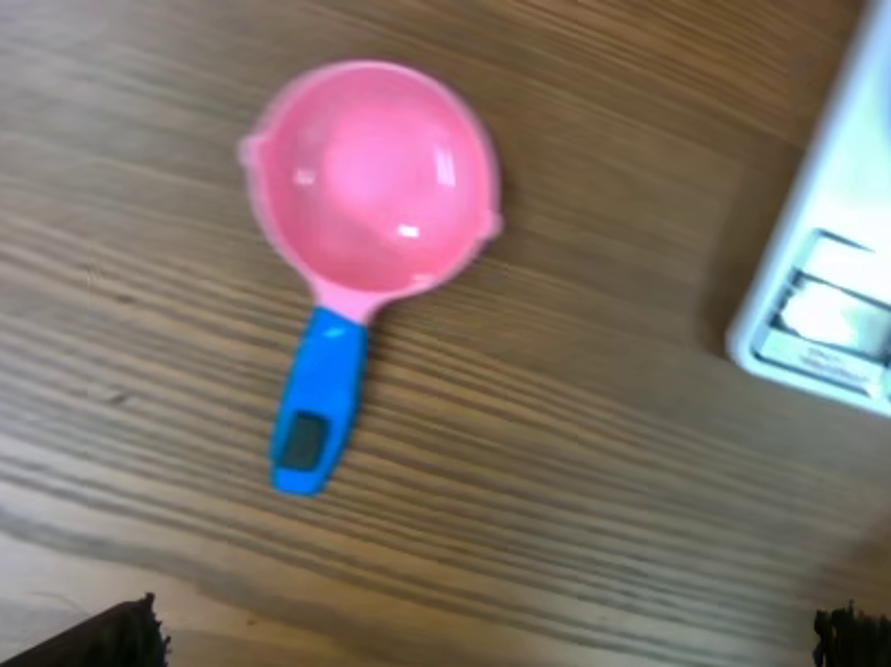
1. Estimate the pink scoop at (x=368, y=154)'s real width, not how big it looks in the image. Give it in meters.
0.074 m
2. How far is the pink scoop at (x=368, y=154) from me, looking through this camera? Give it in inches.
9.4 in
